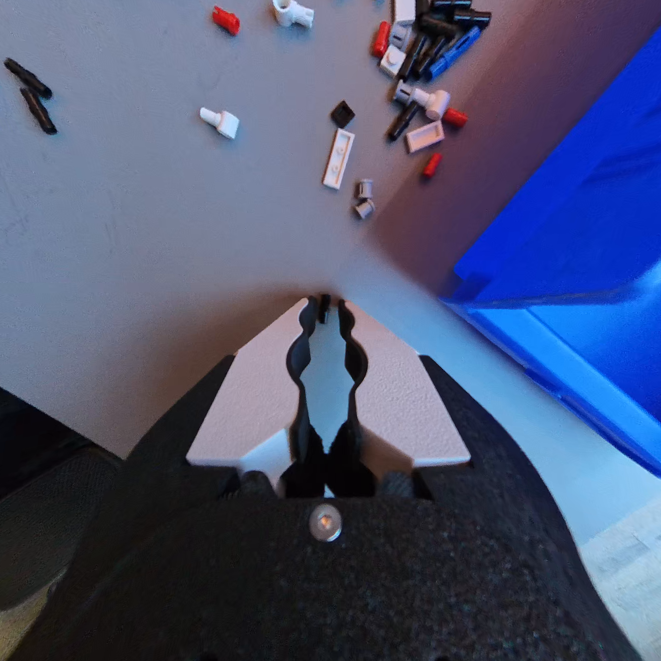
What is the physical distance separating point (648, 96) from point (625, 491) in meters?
0.245

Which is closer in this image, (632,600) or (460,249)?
(460,249)

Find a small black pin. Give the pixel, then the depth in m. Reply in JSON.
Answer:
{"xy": [324, 307], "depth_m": 0.154}

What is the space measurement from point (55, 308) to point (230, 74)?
14.9 cm

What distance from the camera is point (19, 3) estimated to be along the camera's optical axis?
0.372ft

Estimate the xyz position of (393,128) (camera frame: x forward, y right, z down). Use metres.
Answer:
(0.126, 0.029, -0.092)

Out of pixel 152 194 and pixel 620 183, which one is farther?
pixel 152 194

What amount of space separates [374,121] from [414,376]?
120mm

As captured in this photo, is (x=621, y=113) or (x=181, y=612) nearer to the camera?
(x=181, y=612)

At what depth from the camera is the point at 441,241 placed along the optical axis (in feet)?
0.480

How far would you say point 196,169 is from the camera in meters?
0.134

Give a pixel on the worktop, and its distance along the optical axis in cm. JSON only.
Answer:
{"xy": [143, 214], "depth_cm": 13.9}

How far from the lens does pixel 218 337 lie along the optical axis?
6.27 inches

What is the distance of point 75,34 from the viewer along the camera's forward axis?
0.117 metres

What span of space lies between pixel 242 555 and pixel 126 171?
0.166 meters

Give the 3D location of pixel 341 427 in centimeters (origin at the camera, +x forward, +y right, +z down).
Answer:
(17.8, 0.7, 6.3)

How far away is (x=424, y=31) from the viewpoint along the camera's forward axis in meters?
0.117

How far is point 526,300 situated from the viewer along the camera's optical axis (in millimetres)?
75

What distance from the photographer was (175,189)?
5.35 inches
